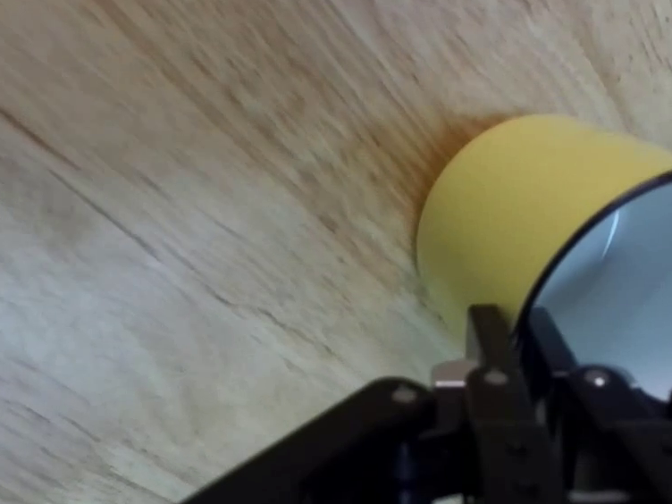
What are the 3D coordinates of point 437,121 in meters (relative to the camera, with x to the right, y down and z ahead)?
(0.034, -0.044, 0.218)

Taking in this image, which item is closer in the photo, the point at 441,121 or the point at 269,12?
the point at 269,12

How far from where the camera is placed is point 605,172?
157mm

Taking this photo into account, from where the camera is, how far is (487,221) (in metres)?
0.179

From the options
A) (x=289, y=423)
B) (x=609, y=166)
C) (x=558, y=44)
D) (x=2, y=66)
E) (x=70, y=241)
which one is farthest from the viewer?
(x=289, y=423)

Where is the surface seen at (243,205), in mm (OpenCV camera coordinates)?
(-29, -15, 210)

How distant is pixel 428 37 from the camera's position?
20.7 centimetres

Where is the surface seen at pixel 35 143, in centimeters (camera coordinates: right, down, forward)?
(-8.1, -2.9, 18.7)

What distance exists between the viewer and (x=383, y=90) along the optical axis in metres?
0.209

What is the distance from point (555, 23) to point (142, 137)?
0.138 metres

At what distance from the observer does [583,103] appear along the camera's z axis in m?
0.231

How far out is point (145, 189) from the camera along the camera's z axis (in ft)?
0.656

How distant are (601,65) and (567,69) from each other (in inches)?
0.57

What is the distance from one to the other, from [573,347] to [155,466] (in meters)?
0.155

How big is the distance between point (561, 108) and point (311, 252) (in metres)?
0.103

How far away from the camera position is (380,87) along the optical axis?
20.9cm

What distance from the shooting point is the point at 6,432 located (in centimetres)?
21.5

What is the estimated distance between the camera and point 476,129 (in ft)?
0.732

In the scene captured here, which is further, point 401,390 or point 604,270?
point 604,270

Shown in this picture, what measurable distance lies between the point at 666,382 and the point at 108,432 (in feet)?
0.610

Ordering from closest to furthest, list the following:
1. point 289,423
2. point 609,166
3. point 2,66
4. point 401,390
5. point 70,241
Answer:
point 401,390, point 609,166, point 2,66, point 70,241, point 289,423

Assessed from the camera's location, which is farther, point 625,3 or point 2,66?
point 625,3

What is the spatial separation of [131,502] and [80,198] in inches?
4.42
